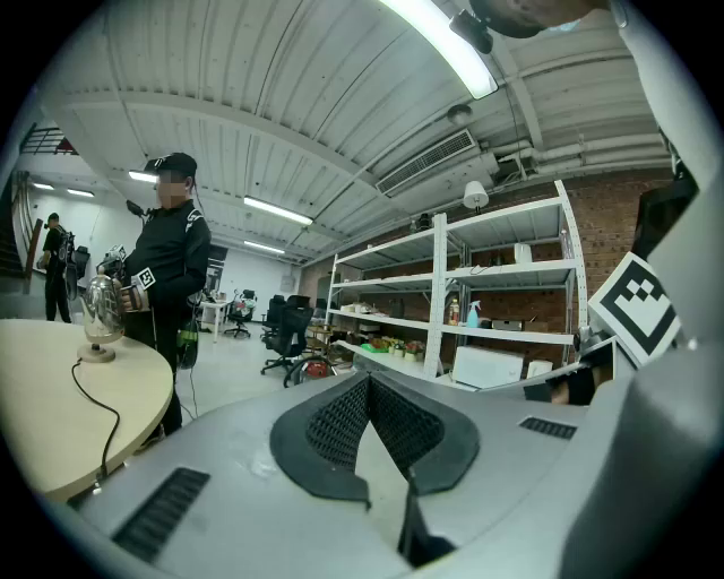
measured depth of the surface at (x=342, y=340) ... 2.3 metres
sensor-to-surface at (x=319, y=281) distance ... 3.9 metres
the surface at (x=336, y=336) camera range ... 2.5 metres
